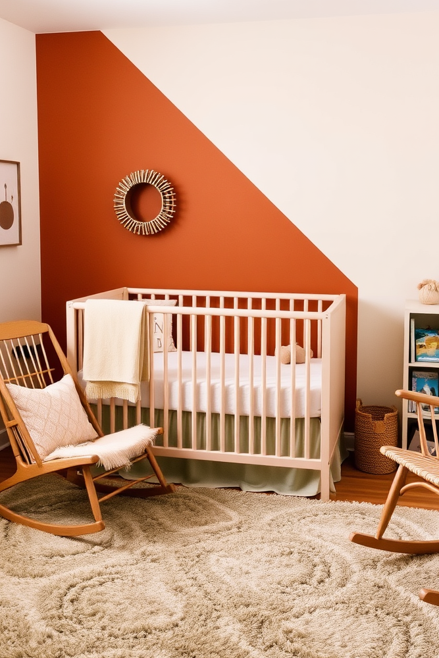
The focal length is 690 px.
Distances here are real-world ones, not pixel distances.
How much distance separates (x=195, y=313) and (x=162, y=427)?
60 cm

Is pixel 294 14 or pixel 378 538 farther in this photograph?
pixel 294 14

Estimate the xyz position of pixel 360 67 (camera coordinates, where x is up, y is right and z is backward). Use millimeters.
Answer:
(1486, 800, -3753)

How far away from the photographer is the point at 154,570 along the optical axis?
2.60 m

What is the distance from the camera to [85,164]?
427 centimetres

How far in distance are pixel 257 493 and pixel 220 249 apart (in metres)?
1.48

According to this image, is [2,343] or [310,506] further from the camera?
[2,343]

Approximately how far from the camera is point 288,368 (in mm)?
3715

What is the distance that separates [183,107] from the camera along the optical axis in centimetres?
407

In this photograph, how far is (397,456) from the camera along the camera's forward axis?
2.56m

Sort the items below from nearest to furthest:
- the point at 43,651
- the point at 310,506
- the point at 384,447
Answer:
the point at 43,651, the point at 384,447, the point at 310,506

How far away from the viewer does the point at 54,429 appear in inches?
123

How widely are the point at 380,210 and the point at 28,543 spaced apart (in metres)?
2.48

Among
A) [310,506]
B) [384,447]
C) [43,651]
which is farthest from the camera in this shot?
[310,506]

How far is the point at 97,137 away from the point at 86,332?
1.45 meters

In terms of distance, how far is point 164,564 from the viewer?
2640 millimetres

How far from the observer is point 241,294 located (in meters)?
4.03

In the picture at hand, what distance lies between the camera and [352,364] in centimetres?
400

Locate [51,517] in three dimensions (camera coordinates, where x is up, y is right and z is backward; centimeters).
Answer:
(-81, -72, -308)

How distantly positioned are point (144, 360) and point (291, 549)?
3.80 ft

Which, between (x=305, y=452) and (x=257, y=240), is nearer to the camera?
(x=305, y=452)

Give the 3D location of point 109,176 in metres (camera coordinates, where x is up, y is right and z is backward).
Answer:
(0.96, -0.69, -4.24)

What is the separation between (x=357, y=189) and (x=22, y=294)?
2.12m
